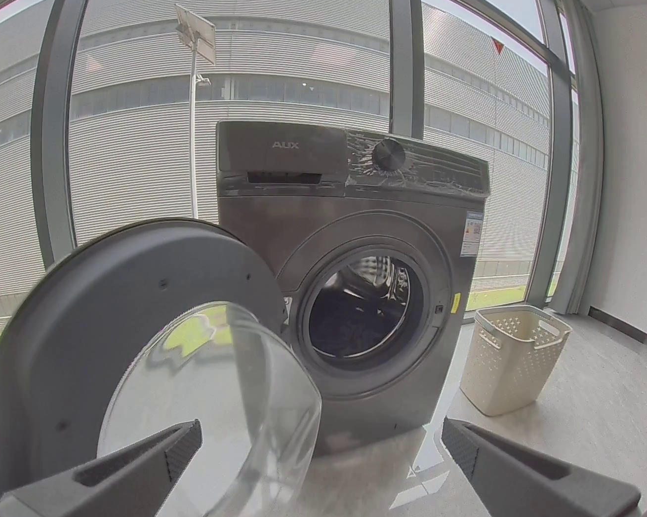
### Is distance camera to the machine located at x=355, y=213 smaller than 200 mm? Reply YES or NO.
NO

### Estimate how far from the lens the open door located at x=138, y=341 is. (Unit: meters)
0.158 m

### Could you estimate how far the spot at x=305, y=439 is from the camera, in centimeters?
28.1 cm

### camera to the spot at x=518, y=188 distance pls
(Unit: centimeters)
145.3 cm

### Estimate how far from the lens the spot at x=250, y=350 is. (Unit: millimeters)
264 mm

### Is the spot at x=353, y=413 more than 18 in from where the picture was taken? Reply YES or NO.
YES

